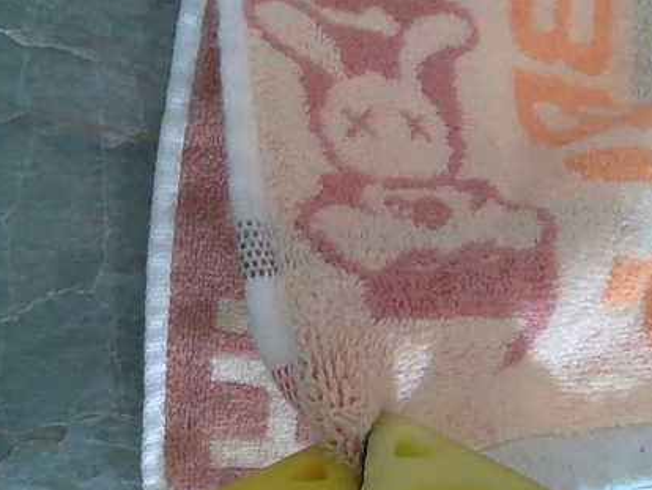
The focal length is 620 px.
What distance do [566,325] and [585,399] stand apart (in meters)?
0.018

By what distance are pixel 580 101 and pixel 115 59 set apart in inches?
4.83

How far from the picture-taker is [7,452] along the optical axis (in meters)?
0.161

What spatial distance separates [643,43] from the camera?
0.581 ft

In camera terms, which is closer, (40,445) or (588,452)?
(588,452)

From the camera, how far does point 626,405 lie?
13.6cm

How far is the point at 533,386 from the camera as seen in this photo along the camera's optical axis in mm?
126

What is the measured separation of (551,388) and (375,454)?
0.062 metres

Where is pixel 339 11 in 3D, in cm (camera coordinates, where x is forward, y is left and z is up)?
(14.7, -0.3, 5.6)

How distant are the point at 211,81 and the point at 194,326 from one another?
0.063 meters

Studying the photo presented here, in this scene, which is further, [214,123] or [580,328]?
[214,123]

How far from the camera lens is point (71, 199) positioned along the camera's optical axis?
158mm

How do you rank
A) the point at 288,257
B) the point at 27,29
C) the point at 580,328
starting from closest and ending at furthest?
the point at 288,257, the point at 580,328, the point at 27,29

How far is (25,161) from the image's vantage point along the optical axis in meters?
0.154

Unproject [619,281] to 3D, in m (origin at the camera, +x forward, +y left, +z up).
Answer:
(0.132, -0.064, -0.008)

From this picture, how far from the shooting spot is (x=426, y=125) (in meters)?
0.145

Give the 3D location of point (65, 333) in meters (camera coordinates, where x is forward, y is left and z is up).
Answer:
(0.161, 0.066, -0.022)

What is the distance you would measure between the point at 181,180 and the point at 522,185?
8.3cm

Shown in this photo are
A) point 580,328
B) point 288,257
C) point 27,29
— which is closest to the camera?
point 288,257

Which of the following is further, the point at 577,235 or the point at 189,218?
the point at 189,218

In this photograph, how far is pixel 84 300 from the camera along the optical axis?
16.1 centimetres

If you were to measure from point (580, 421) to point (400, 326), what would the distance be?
0.053 meters

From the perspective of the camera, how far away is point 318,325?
0.103m
